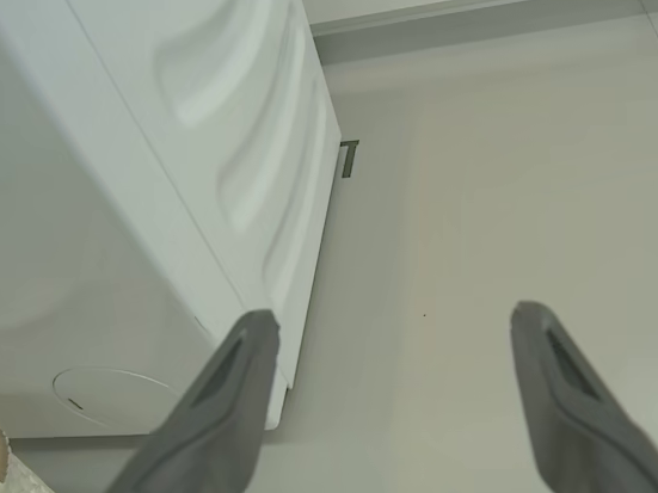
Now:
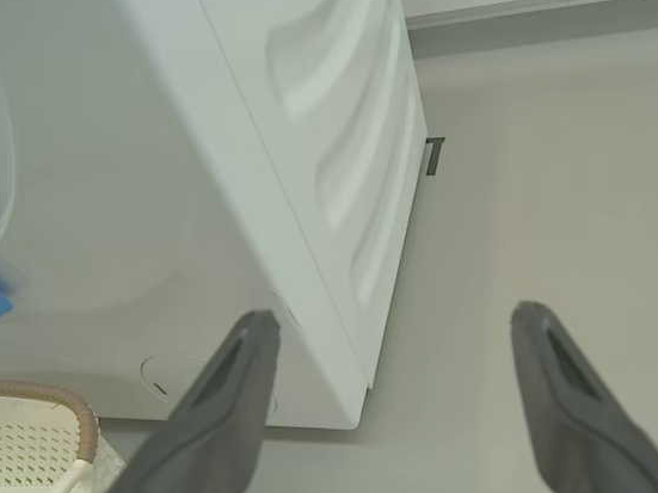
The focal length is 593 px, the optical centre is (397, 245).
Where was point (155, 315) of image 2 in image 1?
[60, 331]
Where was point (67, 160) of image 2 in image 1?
out of view
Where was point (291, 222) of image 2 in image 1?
[192, 231]
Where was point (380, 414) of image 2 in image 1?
[301, 413]
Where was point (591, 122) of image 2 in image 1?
[497, 119]
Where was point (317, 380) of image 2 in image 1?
hidden
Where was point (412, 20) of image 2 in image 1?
[319, 27]
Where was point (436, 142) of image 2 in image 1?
[351, 145]
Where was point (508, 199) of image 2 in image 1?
[420, 197]
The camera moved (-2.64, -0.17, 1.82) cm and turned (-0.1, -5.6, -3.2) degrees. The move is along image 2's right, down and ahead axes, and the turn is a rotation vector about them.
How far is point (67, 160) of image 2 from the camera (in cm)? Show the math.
Same point in image 1: out of view, so can't triangulate
Depth ≈ 29.6 cm
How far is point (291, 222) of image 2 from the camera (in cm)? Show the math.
Same point in image 1: (192, 231)
Lens distortion: small
With the camera's turn undone = (192, 231) rotated by (0.1, 5.6, 3.2) degrees = (256, 221)
Parallax in x = 256 - 291 = -35 px
Pixels from centre = 256 - 397 = -141 px
Depth = (focal length * move right - pixels from centre * move ahead) / parallax = (593 * (-2.64) - (-141) * 1.82) / (-35) = (-1565.52 - (-256.62)) / (-35) = -1308.9 / (-35) = 37.4 cm
